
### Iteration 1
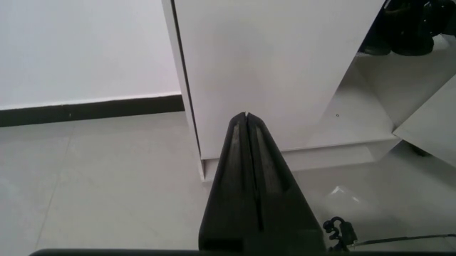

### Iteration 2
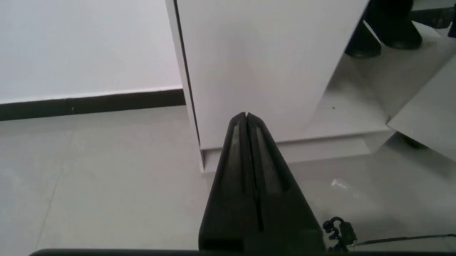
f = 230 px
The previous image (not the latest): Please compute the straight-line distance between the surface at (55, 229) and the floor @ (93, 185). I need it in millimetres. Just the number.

107

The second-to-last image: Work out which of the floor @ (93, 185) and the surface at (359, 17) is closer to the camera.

surface at (359, 17)

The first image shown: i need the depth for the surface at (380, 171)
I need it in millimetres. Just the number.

564

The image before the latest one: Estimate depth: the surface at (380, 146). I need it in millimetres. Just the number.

528

